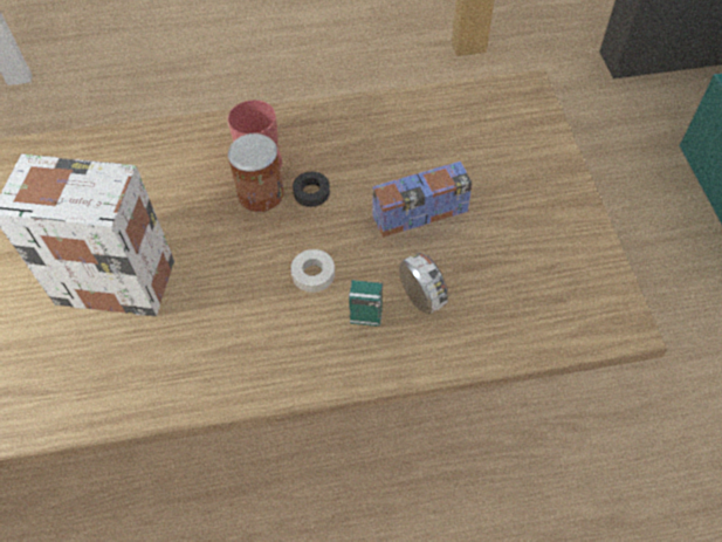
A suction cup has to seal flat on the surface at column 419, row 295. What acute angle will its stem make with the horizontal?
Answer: around 1°
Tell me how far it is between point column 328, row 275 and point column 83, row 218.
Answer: around 0.355 m
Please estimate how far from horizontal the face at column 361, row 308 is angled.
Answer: around 90°
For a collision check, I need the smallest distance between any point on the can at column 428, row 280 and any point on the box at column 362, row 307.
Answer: around 0.041 m
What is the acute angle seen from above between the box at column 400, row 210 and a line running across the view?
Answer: around 20°
